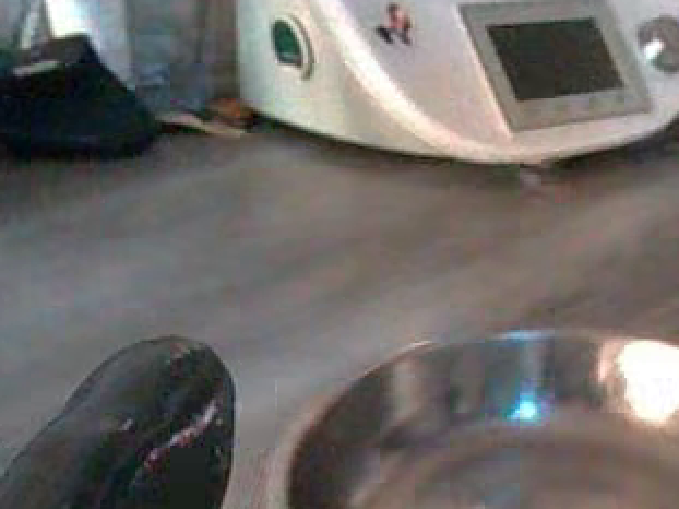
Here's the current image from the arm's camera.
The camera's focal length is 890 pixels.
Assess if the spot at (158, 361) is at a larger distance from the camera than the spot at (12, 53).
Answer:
No.
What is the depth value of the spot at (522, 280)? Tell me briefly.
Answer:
Approximately 15.3 inches.
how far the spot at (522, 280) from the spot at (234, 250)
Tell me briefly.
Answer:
Around 5.3 inches, point to point.
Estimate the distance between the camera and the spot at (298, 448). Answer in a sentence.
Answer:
The spot at (298, 448) sits about 9.1 inches away.
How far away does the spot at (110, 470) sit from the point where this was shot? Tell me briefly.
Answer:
Roughly 2.8 inches.
